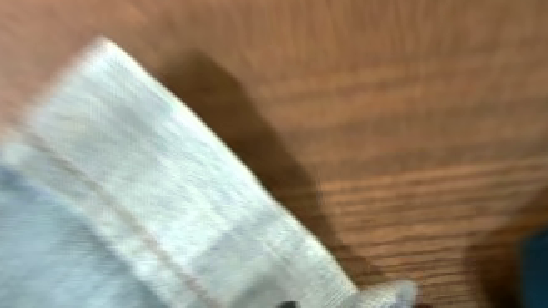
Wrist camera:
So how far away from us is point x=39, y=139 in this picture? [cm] 13.9 centimeters
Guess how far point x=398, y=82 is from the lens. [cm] 13.1 centimeters
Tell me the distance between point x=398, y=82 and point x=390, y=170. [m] 0.022 meters
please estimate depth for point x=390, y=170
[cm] 13.0 centimeters
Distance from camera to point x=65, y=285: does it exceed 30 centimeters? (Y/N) N
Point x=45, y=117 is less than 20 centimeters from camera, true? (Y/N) Y
